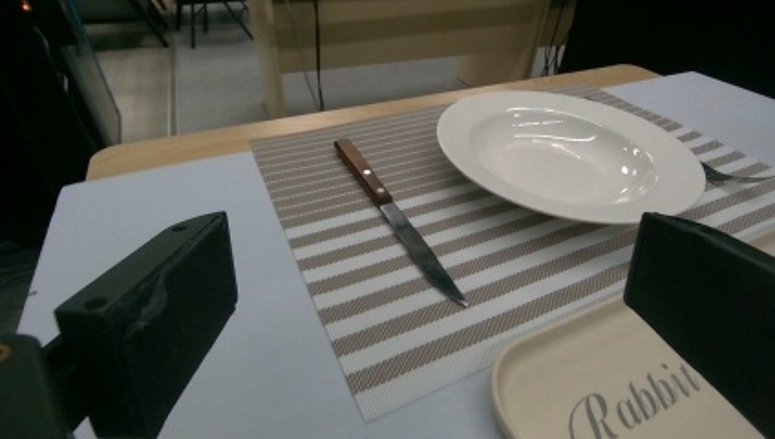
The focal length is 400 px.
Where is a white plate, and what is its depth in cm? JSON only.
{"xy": [565, 154], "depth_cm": 38.0}
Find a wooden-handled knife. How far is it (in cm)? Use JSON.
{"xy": [397, 218], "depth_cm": 30.0}
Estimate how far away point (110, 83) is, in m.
2.25
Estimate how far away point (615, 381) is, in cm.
20.7
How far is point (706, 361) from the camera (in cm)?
7.7
